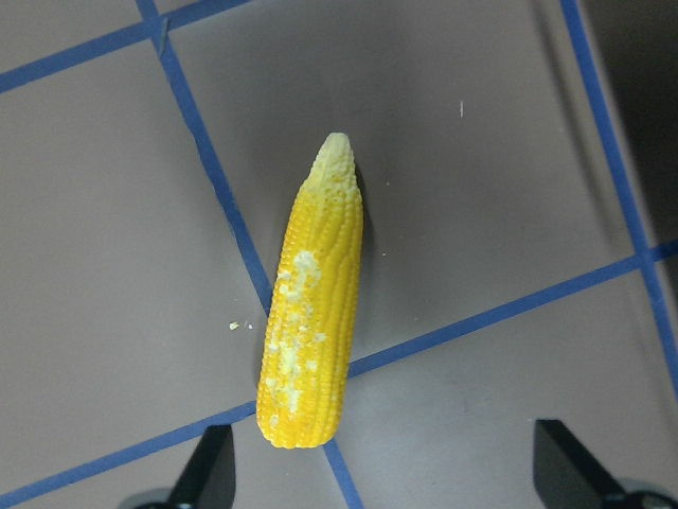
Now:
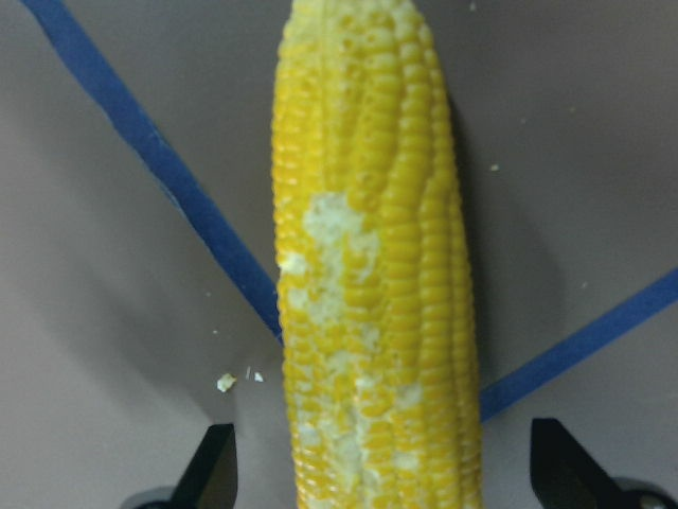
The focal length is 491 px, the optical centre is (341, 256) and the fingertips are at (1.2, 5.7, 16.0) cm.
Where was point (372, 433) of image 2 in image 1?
[301, 350]
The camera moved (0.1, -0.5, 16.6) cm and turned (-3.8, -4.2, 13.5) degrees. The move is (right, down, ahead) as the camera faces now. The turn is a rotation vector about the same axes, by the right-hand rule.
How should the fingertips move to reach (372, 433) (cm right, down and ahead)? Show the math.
Match in image 1: (301, 350)
Lens distortion: small
Corrected for the turn = (301, 350) rotated by (3.8, 4.2, -13.5) degrees = (356, 319)
Disparity in y = 319 - 433 = -114 px
Pixels from centre = 319 - 256 = 63 px
Depth = (focal length * move down - pixels from centre * move ahead) / disparity = (491 * (-0.5) - 63 * 16.6) / (-114) = (-245.5 - 1045.8) / (-114) = -1291.3 / (-114) = 11.3 cm
Right of the camera = (x - centre x) * depth / focal length = (372 - 341) * 11.3 / 491 = 0.7 cm
Down from the camera = (y - centre y) * depth / focal length = (433 - 256) * 11.3 / 491 = 4.1 cm
Offset = (right, down, depth) - fingertips = (0.7, 4.1, 11.3) - (1.2, 5.7, 16.0) = (-0.5, -1.6, -4.7) cm
Between the fingers? no
